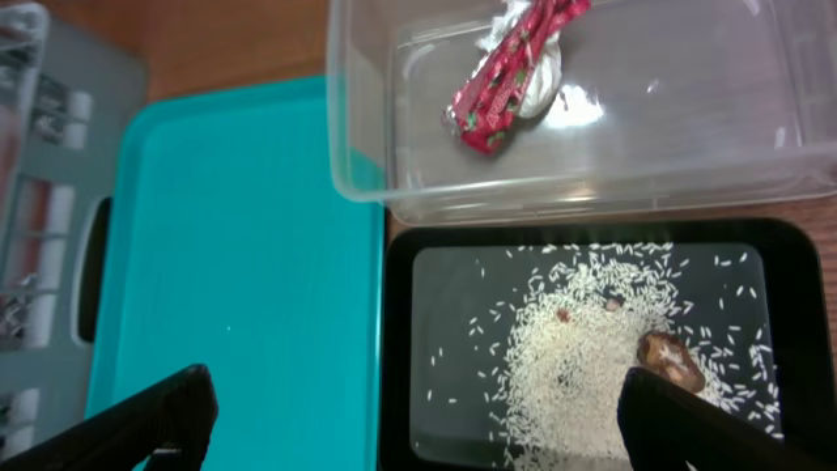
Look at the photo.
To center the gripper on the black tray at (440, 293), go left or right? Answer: Right
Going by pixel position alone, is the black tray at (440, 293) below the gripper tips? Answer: No
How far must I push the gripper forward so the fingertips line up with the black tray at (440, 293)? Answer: 22.1 cm
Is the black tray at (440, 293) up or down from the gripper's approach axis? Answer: Down
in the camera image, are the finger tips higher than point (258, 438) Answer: Yes
